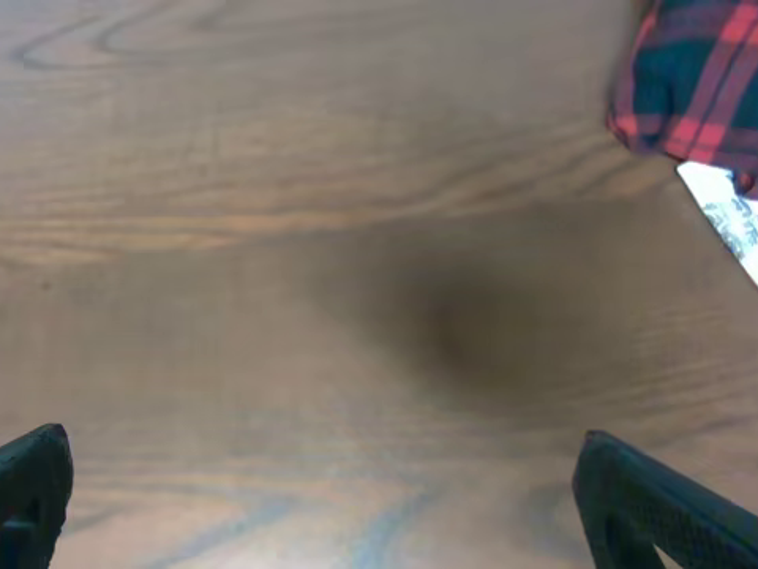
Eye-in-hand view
**Left or right: which way must the jaws travel to line up with the plaid garment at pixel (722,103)?**
Easy: right.

**How far should the fingers shift up or down, in the wrist frame, to be in line with the plaid garment? [cm]**
4.2 centimeters up.

**From this vantage point, how far off is the plaid garment? [cm]**
I'd say 31.3 centimeters.

